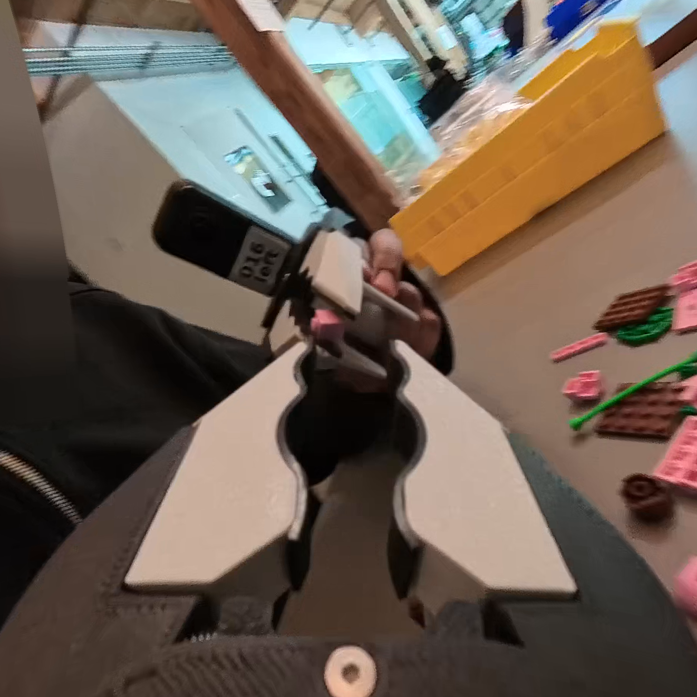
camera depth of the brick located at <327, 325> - 156mm.
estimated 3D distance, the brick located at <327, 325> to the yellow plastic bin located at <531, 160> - 412mm.
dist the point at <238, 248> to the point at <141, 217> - 3926mm.
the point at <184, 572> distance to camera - 62mm.
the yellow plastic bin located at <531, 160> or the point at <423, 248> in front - The yellow plastic bin located at <531, 160>.
